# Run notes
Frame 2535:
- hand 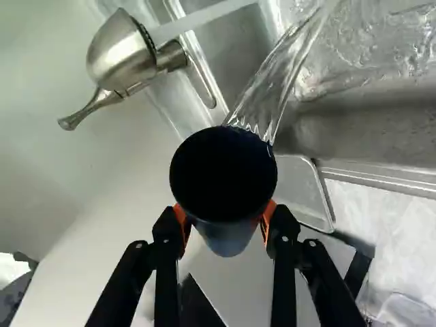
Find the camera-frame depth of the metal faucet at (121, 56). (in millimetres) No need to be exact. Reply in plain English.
The metal faucet at (121, 56) sits 134 millimeters from the camera.
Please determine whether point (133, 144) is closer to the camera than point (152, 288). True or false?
True
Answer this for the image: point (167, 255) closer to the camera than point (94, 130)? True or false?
True
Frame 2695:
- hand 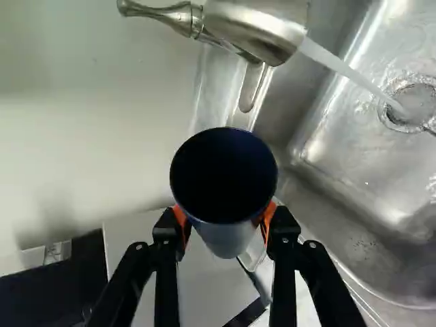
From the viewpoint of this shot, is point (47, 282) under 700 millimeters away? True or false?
True
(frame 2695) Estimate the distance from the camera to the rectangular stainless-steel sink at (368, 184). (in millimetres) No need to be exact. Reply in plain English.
Relative to the camera, the rectangular stainless-steel sink at (368, 184) sits at a depth of 393 millimeters.
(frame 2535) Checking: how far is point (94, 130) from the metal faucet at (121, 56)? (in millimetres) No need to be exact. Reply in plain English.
The distance of point (94, 130) from the metal faucet at (121, 56) is about 318 millimeters.
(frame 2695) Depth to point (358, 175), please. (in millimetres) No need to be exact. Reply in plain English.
Point (358, 175) appears at a camera distance of 408 millimeters.
